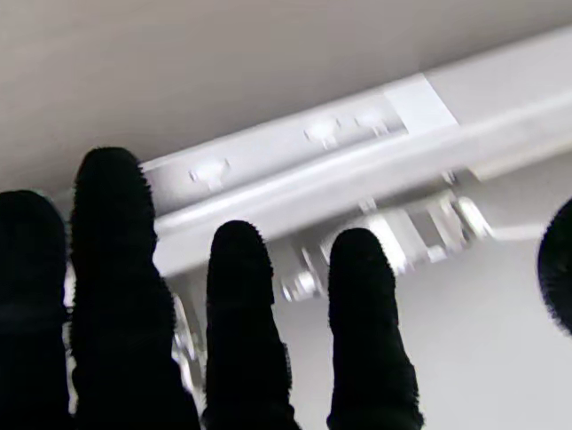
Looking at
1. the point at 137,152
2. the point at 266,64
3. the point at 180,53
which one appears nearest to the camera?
the point at 180,53

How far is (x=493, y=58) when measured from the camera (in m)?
0.444

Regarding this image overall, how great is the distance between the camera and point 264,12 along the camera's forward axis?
0.846ft

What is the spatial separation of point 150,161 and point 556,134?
0.328 meters

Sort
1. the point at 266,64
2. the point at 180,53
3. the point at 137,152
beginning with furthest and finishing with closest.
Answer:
the point at 137,152
the point at 266,64
the point at 180,53

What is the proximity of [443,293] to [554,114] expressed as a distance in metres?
0.185

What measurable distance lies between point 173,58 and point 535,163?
0.967ft

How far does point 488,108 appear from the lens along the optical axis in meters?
0.423

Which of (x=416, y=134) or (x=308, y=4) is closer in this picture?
(x=308, y=4)

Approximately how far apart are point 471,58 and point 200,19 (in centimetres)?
28.5

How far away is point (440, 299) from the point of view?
0.357m

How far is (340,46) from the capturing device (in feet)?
1.080

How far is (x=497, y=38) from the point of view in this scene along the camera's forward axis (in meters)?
0.420

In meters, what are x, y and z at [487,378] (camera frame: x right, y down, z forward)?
(0.128, 0.105, 0.335)

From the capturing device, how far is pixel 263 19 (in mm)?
263

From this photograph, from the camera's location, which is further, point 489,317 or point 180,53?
point 489,317

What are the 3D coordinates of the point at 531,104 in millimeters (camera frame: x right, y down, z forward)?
(200, -92, 425)

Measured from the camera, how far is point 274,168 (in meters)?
0.394

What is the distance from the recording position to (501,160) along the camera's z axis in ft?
1.325

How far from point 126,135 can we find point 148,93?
0.187ft

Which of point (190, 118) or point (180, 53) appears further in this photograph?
point (190, 118)

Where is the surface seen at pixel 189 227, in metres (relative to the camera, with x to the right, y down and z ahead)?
(-0.076, 0.010, 0.372)

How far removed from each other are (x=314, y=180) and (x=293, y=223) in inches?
1.59
